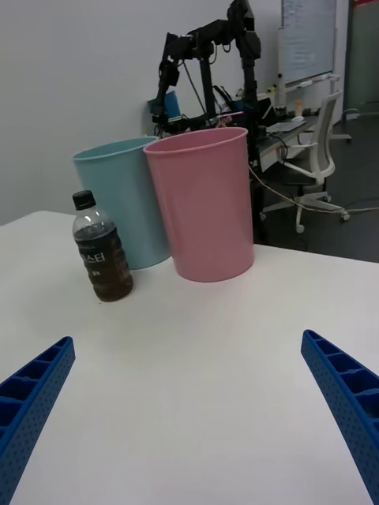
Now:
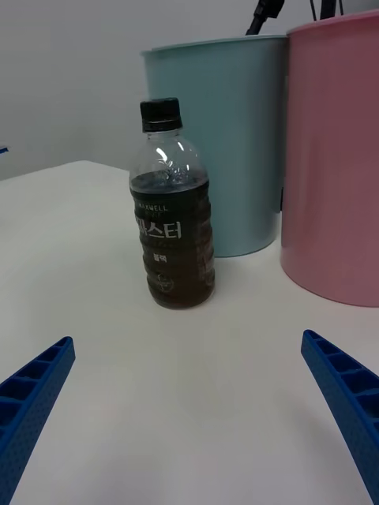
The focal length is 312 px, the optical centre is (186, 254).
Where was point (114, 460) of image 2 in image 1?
[81, 368]
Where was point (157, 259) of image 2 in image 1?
[95, 274]
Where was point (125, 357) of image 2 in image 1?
[83, 328]
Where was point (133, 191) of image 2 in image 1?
[76, 240]
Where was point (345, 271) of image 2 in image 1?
[197, 264]
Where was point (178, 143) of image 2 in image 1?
[96, 212]
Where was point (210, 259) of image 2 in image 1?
[126, 269]
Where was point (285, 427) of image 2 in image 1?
[160, 340]
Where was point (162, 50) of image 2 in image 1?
[81, 160]
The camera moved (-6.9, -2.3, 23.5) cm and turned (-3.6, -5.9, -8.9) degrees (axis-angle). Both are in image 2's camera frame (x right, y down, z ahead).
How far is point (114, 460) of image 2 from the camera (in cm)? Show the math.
In image 1: (81, 368)
Lens distortion: small
Corrected for the turn = (81, 368) rotated by (3.6, 5.9, 8.9) degrees = (103, 329)
Disparity in y = 329 - 460 = -131 px
Pixels from centre = 329 - 254 = 75 px
Depth = (focal length · move down - pixels from centre · move ahead) / disparity = (312 · (-2.3) - 75 · 23.5) / (-131) = (-717.6 - 1762.5) / (-131) = -2480.1 / (-131) = 18.9 cm
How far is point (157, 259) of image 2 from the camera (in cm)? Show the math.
In image 1: (95, 274)
Lens distortion: small
Corrected for the turn = (95, 274) rotated by (3.6, 5.9, 8.9) degrees = (128, 243)
Disparity in x = 128 - 157 = -29 px
Pixels from centre = 128 - 186 = -58 px
Depth = (focal length · move right - pixels from centre · move ahead) / disparity = (312 · (-6.9) - (-58) · 23.5) / (-29) = (-2152.8 - (-1363)) / (-29) = -789.8 / (-29) = 27.2 cm
